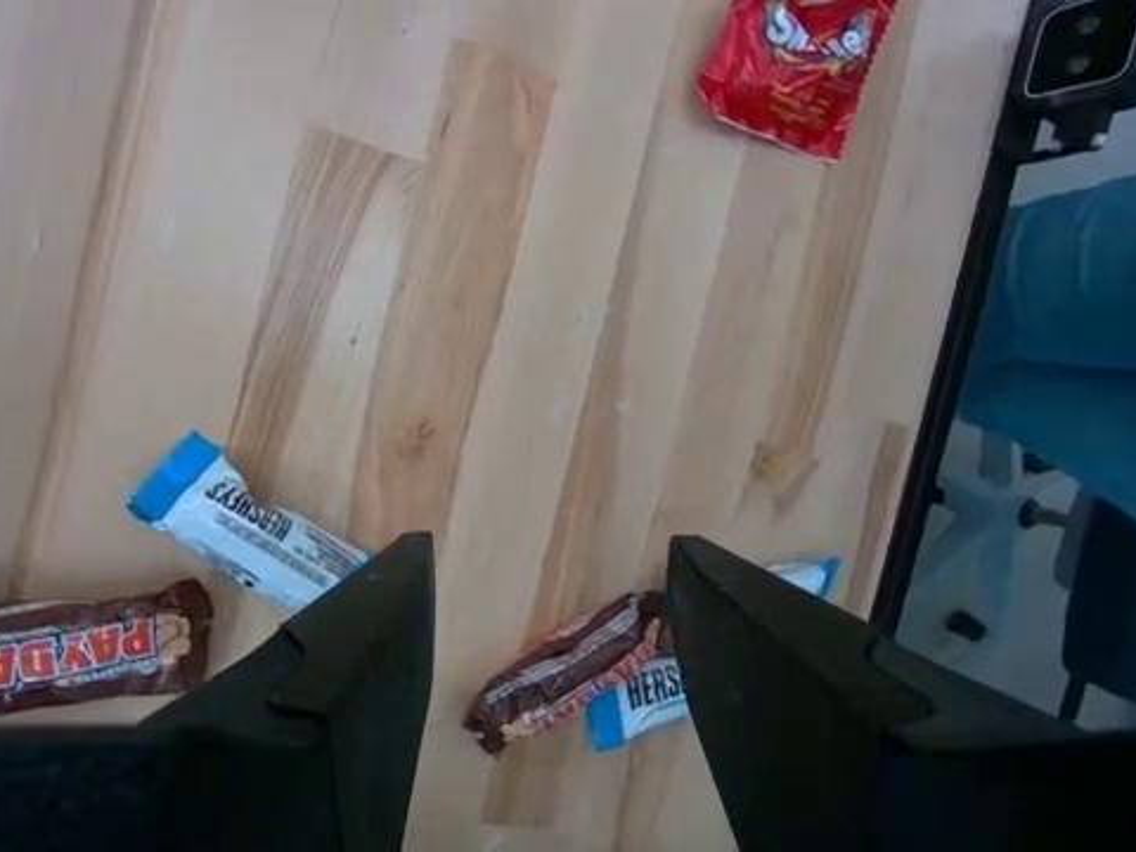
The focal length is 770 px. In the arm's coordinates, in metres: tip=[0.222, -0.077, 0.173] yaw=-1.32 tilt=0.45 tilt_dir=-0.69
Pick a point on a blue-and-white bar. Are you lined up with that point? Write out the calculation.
Blue-and-white bar: at (637, 706)
Where the gripper would land: (333, 445)
Gap right in the image ~ 0.124 m
Gap up in the image ~ -0.115 m
Image right, in the arm's axes = (cos(yaw), sin(yaw)) = (cos(-1.32), sin(-1.32)) = (0.248, -0.969)
Image up, in the arm's axes = (-sin(yaw), cos(yaw)) = (0.969, 0.248)
Move = gap right * image right + gap up * image up = 0.124 * (0.248, -0.969) + (-0.115) * (0.969, 0.248) = (-0.081, -0.149) m
Goal = tip + move = (0.222, -0.077) + (-0.081, -0.149) = (0.141, -0.226) m
Distance to move = sqrt((-0.081)**2 + (-0.149)**2) = 0.170 m
Lined up (within 0.02 m)? 0.170 >= 0.02, so no
